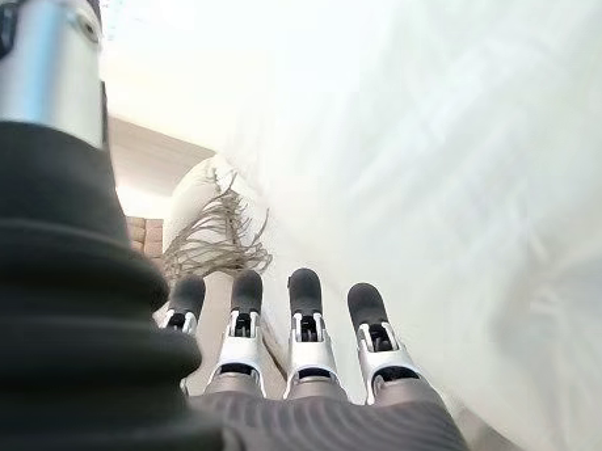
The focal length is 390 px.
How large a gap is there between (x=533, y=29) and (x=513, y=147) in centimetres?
9.8

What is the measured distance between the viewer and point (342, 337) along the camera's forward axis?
1.878ft

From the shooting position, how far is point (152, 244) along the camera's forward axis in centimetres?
146.5

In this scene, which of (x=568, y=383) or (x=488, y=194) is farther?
(x=488, y=194)

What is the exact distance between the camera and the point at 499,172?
37.1cm

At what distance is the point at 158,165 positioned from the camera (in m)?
2.66

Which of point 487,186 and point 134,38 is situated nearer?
point 487,186

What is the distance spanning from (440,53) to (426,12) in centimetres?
4.9

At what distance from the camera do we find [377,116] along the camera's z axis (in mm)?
499

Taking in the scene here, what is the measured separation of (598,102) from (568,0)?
89 mm

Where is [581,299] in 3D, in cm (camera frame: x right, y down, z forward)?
(18.4, 5.0, 29.1)

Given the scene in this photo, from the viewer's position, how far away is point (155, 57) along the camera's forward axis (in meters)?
2.11

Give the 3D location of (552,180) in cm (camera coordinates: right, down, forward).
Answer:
(18.7, -3.3, 33.1)

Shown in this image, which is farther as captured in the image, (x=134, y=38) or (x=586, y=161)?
(x=134, y=38)

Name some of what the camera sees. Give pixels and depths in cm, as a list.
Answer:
- white cloth [487, 159]: 38.2 cm

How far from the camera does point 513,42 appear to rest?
0.38 m

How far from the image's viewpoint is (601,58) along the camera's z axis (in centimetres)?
32.8

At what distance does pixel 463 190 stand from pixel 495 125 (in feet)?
0.20
